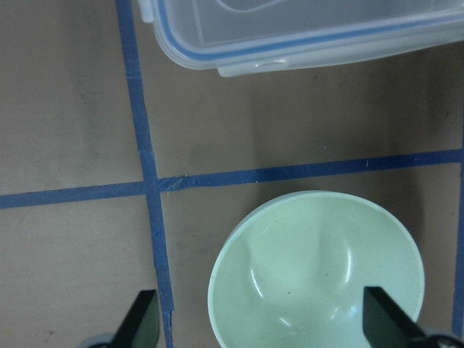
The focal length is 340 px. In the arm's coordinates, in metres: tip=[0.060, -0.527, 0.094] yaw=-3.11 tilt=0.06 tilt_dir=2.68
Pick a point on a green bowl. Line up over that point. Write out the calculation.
Green bowl: pixel (293, 268)
Going straight down, the gripper lands at: (244, 238)
Gap right in the picture ≈ 0.038 m
Gap up in the picture ≈ -0.029 m
Picture right, in the arm's axes = (cos(yaw), sin(yaw)) = (cos(-3.11), sin(-3.11)) = (-1.000, -0.032)
Picture up, in the arm's axes = (-sin(yaw), cos(yaw)) = (0.032, -1.000)
Move = gap right × picture right + gap up × picture up = 0.038 × (-1.000, -0.032) + (-0.029) × (0.032, -1.000) = (-0.039, 0.028) m
Target = tip + move = (0.060, -0.527) + (-0.039, 0.028) = (0.021, -0.499) m
Distance to move = √((-0.039)² + 0.028²) = 0.048 m
Already lined up (within 0.02 m)? 0.048 ≥ 0.02, so no
